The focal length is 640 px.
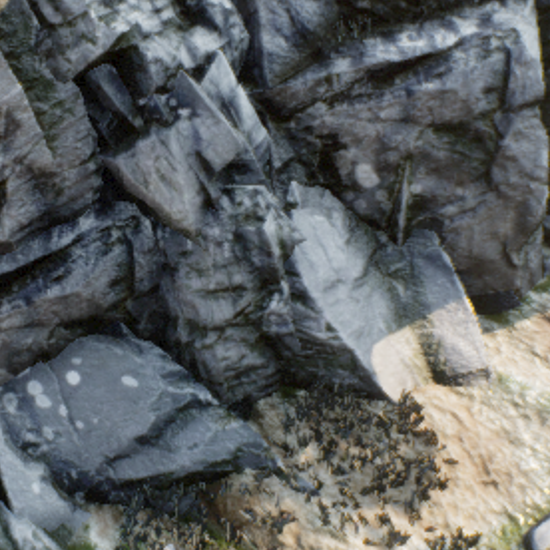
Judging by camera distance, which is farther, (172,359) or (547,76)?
(547,76)

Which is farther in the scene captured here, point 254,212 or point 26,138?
point 254,212

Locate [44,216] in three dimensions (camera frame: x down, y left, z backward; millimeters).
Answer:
(-739, 2897, -7571)

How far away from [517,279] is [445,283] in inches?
64.9

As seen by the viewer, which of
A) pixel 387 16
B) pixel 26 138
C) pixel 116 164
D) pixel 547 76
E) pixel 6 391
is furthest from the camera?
pixel 547 76

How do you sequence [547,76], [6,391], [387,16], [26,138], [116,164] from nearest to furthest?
[26,138] → [116,164] → [6,391] → [387,16] → [547,76]

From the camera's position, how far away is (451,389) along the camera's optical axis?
33.4 ft

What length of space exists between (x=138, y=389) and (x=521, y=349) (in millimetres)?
6109

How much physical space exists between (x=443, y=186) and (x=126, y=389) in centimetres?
563

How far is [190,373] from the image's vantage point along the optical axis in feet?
29.3

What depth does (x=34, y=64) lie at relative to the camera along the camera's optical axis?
6742 mm

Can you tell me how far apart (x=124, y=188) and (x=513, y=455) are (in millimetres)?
6354

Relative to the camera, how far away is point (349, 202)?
397 inches

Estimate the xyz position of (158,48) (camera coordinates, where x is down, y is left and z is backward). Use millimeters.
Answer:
(-2701, 1406, -7331)

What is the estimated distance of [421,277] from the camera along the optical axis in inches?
410

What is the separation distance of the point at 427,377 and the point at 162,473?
4.20 meters

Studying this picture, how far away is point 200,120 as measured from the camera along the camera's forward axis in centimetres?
772

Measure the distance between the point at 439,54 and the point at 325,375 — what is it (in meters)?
4.80

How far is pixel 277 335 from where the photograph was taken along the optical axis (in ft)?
30.0

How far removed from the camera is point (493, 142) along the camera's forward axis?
33.0ft

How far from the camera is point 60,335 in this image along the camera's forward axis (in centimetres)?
819

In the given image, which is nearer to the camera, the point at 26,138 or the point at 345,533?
the point at 26,138

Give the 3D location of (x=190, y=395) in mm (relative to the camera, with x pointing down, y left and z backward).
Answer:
(1590, 1180, -8528)
